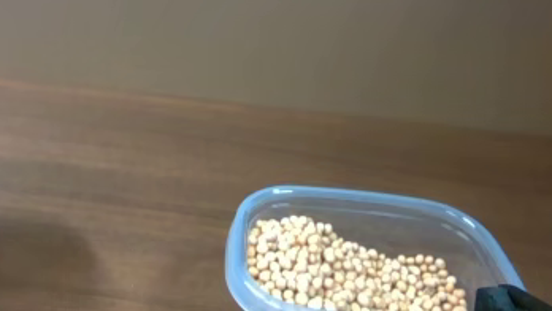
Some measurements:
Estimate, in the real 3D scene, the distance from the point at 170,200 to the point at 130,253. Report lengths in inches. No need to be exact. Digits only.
3
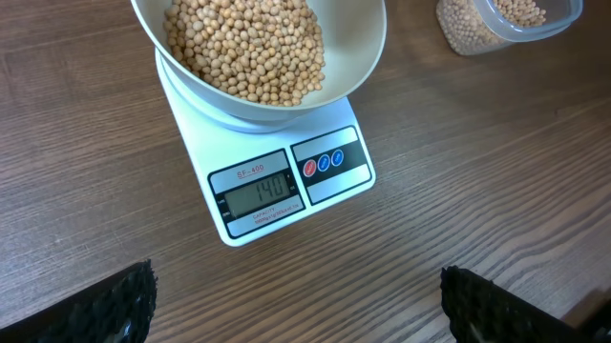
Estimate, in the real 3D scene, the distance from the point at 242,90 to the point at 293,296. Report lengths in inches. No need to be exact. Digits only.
7
